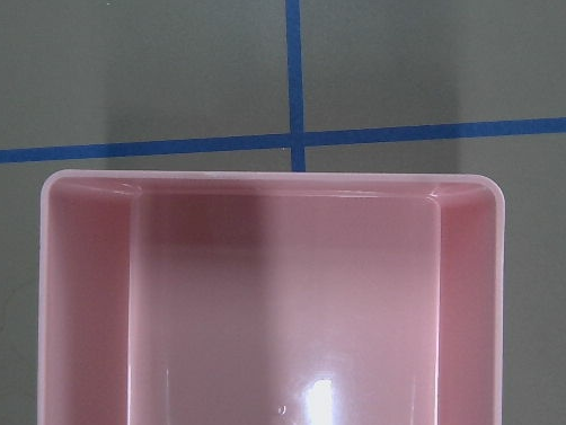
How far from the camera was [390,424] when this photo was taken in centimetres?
37.2

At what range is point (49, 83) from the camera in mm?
391

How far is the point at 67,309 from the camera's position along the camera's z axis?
12.26 inches

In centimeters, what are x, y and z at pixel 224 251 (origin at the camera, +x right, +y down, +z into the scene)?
(-4.2, 2.9, 37.9)

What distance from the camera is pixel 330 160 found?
0.372 m

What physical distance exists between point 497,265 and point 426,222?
10.1 cm

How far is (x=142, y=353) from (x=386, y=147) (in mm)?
233

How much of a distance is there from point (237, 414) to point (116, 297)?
0.398 ft

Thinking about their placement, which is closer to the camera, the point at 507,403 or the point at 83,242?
the point at 83,242

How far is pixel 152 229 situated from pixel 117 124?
0.083 m

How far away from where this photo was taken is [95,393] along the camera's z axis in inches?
13.68

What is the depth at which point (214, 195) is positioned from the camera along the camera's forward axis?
378 millimetres

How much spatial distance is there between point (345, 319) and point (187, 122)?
183 mm

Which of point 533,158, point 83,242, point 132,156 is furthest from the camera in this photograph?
point 132,156

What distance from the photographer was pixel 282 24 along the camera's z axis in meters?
0.373

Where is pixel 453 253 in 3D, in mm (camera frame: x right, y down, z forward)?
(110, 26, 338)

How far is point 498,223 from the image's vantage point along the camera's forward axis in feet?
0.871

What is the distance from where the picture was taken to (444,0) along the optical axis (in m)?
0.361

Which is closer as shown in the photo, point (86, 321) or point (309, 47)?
point (86, 321)

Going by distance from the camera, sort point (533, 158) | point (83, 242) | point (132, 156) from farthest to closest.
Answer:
point (132, 156) → point (533, 158) → point (83, 242)

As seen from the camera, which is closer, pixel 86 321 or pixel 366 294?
pixel 86 321

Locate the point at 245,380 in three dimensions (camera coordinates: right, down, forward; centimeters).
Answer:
(-2.7, 12.1, 38.1)

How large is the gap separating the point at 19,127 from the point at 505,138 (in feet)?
1.170
